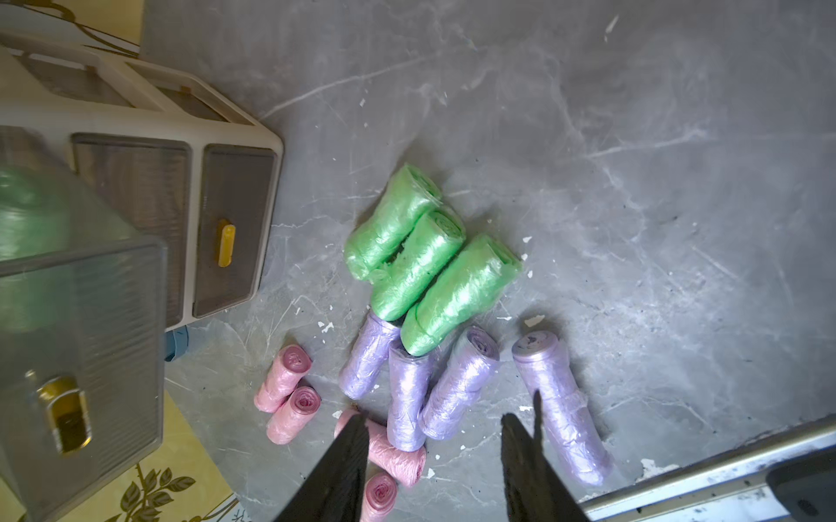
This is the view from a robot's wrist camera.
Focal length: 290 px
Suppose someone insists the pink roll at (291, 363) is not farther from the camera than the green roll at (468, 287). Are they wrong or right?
Wrong
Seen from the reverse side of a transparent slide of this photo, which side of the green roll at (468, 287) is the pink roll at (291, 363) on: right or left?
Right
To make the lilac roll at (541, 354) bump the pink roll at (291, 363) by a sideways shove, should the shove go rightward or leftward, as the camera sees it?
Leftward
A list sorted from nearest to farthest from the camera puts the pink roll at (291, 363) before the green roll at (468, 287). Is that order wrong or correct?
Wrong
